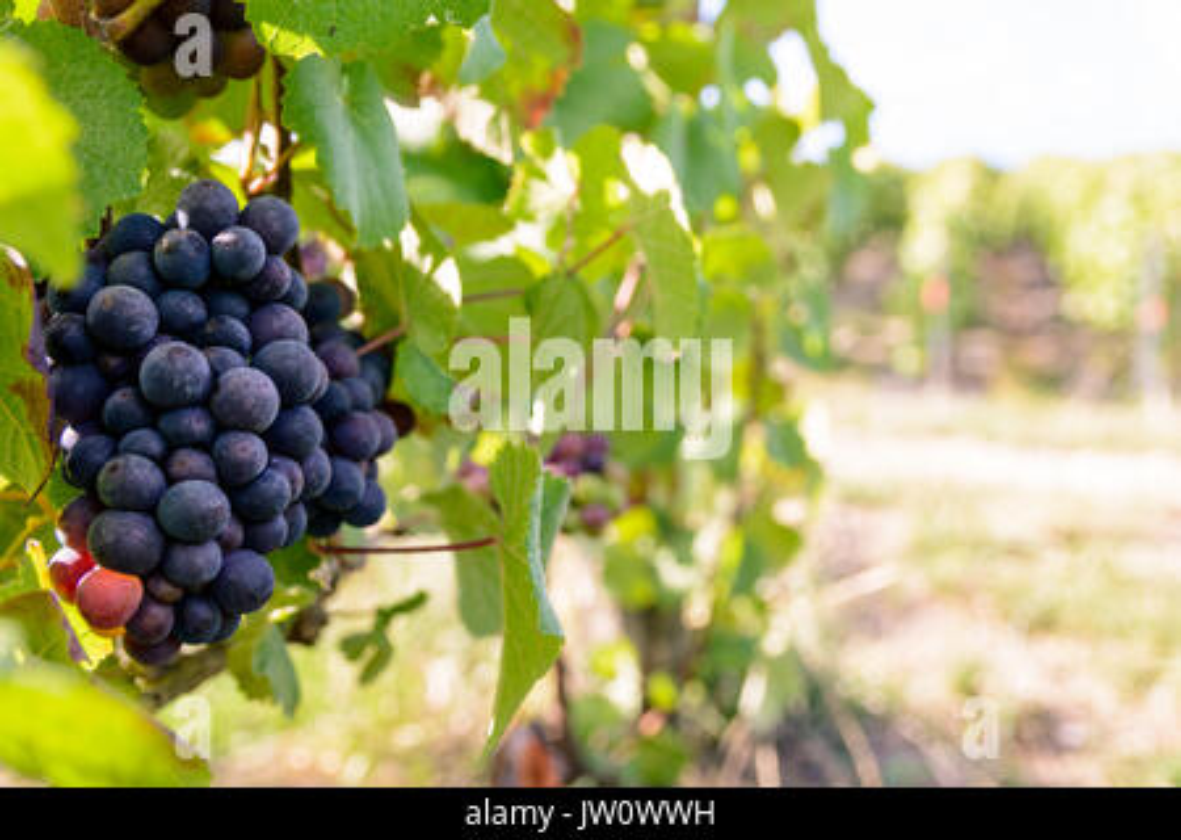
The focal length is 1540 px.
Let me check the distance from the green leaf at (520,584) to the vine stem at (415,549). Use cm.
5.0 centimetres
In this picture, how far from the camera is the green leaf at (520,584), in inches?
15.4 inches
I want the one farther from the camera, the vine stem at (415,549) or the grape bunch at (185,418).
the vine stem
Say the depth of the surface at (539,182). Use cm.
52.1 centimetres
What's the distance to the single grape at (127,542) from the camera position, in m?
0.330 metres
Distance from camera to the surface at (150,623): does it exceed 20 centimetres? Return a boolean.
true
